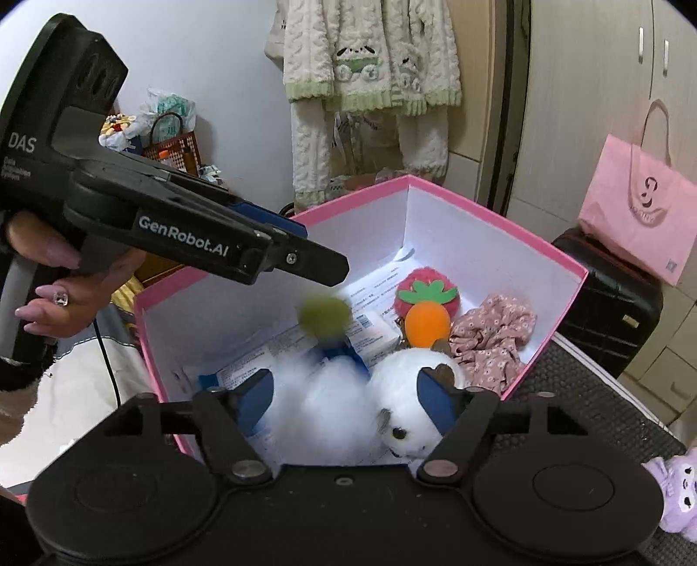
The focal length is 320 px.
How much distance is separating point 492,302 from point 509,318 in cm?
2.1

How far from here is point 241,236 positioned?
112mm

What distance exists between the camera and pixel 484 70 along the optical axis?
0.763 metres

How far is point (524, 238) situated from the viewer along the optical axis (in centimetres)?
23.9

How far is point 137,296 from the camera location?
190 millimetres

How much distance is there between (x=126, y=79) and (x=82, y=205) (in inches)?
49.30

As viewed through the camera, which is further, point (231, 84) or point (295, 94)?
point (231, 84)

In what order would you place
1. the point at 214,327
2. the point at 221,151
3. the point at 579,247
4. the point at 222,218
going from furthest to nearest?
the point at 221,151, the point at 579,247, the point at 214,327, the point at 222,218

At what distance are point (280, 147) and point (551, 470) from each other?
150.9 cm

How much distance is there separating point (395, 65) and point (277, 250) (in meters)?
0.885

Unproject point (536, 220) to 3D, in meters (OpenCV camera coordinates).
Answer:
(0.575, -0.245, 0.825)

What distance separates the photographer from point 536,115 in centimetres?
66.0

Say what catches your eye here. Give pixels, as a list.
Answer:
- white plush animal (405, 405)

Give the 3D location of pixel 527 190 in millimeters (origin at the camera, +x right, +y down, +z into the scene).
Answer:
(538, -329, 802)

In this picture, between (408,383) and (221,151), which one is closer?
(408,383)

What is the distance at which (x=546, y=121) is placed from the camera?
64.8 cm

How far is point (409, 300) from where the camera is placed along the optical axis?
27.9cm

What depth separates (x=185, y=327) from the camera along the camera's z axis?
0.751 feet
